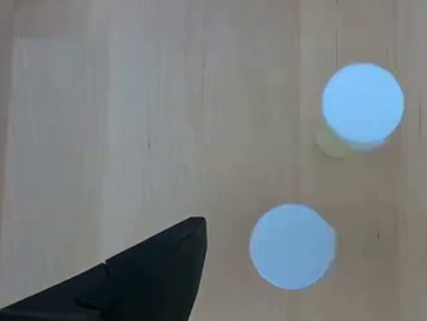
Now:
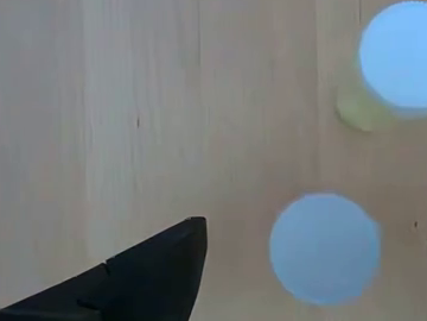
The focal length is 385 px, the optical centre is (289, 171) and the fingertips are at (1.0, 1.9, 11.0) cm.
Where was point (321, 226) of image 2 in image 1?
[289, 228]
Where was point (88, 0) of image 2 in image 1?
[113, 45]
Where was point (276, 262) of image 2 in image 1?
[256, 258]
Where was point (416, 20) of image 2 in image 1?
[364, 79]
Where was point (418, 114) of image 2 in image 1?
[363, 147]
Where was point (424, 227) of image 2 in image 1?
[385, 236]
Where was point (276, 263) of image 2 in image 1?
[256, 259]
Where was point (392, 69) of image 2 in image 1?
[346, 113]
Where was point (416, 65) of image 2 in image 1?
[364, 111]
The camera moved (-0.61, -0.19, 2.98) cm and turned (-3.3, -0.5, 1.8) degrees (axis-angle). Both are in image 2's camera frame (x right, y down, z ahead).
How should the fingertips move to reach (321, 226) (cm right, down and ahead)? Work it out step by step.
Match in image 1: (289, 228)
Lens distortion: small
Corrected for the turn = (289, 228) rotated by (3.3, 0.5, -1.8) degrees = (294, 205)
Disparity in x = 294 − 321 = -27 px
Pixels from centre = 294 − 289 = 5 px
Depth = (focal length × move right − pixels from centre × move ahead) / disparity = (385 × (-0.61) − 5 × 2.98) / (-27) = (-234.85 − 14.9) / (-27) = -249.75 / (-27) = 9.2 cm
Right of the camera = (x − centre x) × depth / focal length = (321 − 289) × 9.2 / 385 = 0.8 cm
Down from the camera = (y − centre y) × depth / focal length = (226 − 171) × 9.2 / 385 = 1.3 cm
Offset = (right, down, depth) − fingertips = (0.8, 1.3, 9.2) − (1.0, 1.9, 11.0) = (-0.2, -0.6, -1.8) cm
Between the fingers? maybe
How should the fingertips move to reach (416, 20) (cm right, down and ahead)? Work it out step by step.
Match in image 1: (364, 79)
Lens distortion: small
Corrected for the turn = (364, 79) rotated by (3.3, 0.5, -1.8) degrees = (365, 53)
Disparity in x = 365 − 416 = -51 px
Pixels from centre = 365 − 289 = 76 px
Depth = (focal length × move right − pixels from centre × move ahead) / disparity = (385 × (-0.61) − 76 × 2.98) / (-51) = (-234.85 − 226.48) / (-51) = -461.33 / (-51) = 9.0 cm
Right of the camera = (x − centre x) × depth / focal length = (416 − 289) × 9.0 / 385 = 3.0 cm
Down from the camera = (y − centre y) × depth / focal length = (20 − 171) × 9.0 / 385 = -3.5 cm
Offset = (right, down, depth) − fingertips = (3.0, -3.5, 9.0) − (1.0, 1.9, 11.0) = (2.0, -5.4, -2.0) cm
Between the fingers? no
